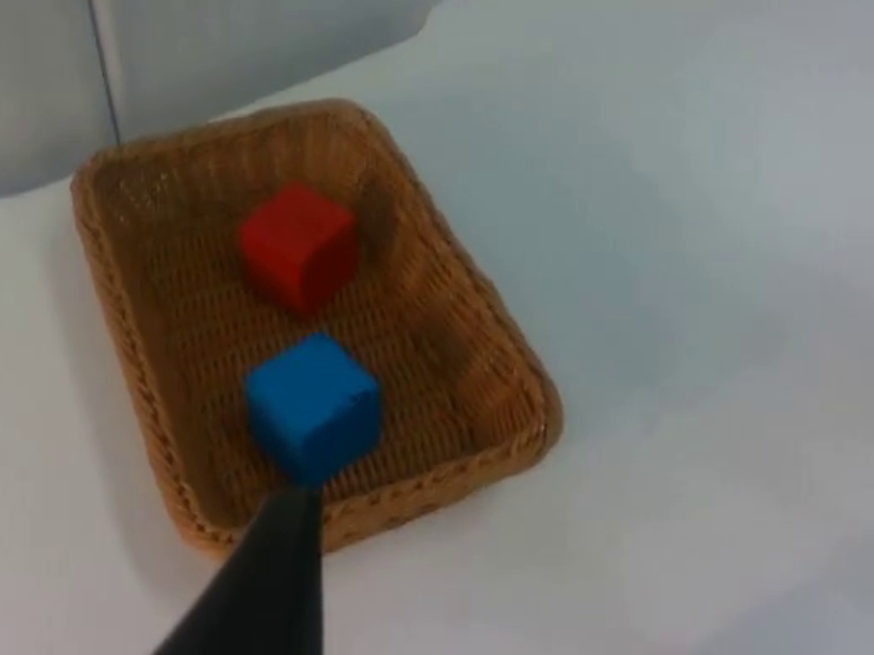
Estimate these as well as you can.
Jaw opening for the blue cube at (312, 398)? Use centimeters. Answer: Looks like 6.9 cm.
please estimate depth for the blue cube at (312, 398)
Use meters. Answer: About 0.505 m from the camera.
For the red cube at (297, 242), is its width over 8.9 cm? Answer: no
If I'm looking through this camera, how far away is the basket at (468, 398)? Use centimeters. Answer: Roughly 55.8 cm.
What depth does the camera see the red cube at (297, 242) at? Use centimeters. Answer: Roughly 57.9 cm from the viewpoint.
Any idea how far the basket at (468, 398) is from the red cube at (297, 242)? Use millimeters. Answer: I'd say 129 mm.
